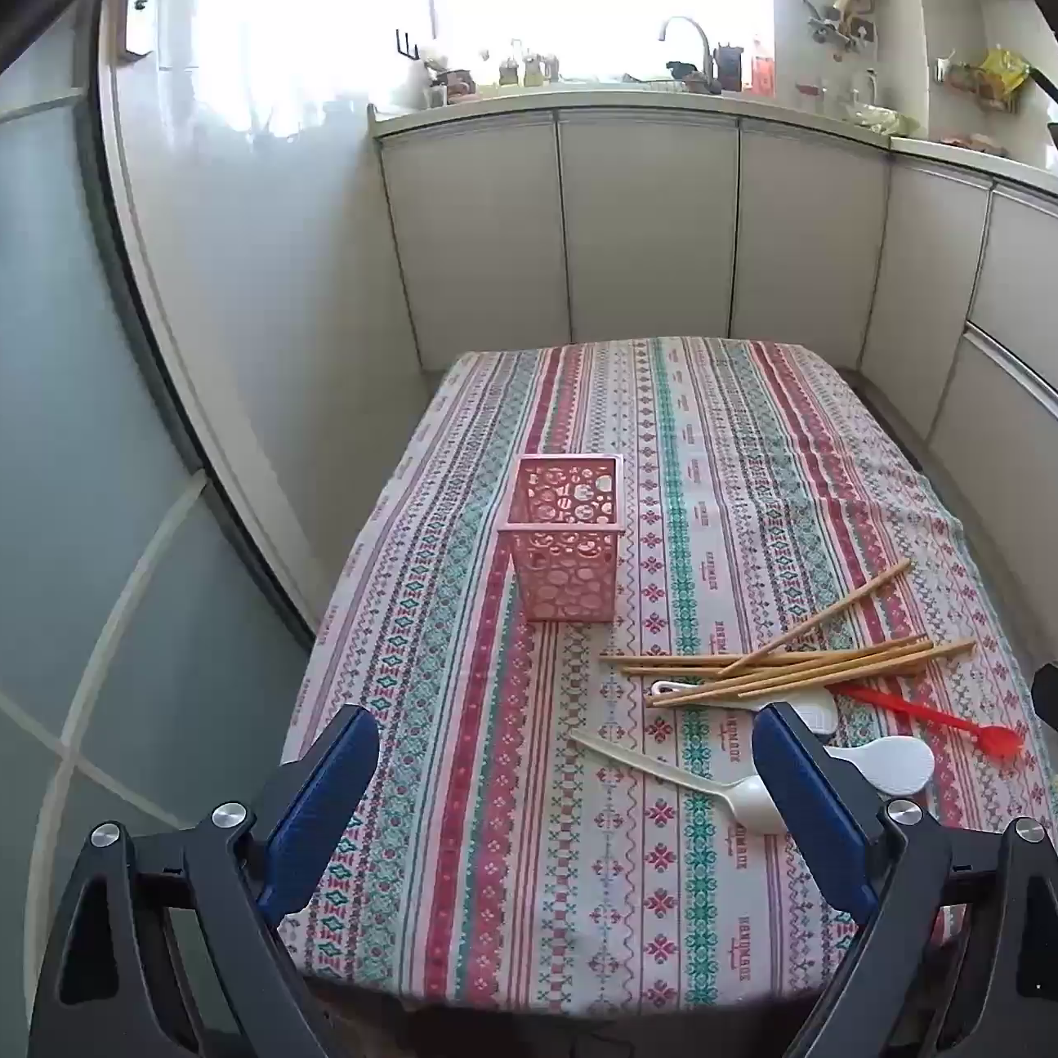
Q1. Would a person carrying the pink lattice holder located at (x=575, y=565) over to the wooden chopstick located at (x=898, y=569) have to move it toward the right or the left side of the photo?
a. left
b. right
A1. b

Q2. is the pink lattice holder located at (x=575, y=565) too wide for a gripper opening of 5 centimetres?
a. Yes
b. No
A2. a

